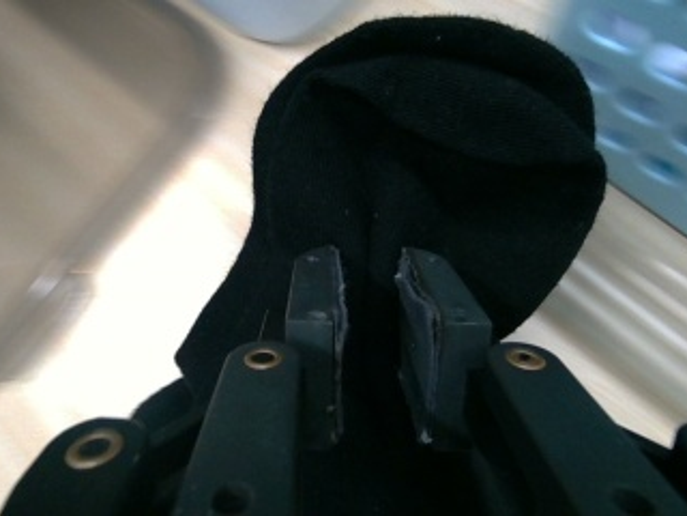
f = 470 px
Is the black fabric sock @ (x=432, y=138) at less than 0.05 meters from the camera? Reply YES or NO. NO.
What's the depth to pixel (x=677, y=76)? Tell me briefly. Roughly 0.098 meters.
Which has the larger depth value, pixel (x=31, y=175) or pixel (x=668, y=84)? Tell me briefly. Pixel (x=31, y=175), I'd say.
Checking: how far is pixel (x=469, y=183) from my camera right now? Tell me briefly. About 0.097 meters.
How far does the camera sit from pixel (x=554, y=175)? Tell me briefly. Close to 0.094 meters.
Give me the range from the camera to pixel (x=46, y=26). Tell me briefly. Approximately 0.186 meters.
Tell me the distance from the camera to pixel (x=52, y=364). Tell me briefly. Approximately 0.153 meters.
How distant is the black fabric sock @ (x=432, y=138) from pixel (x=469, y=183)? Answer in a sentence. I get 0.012 meters.
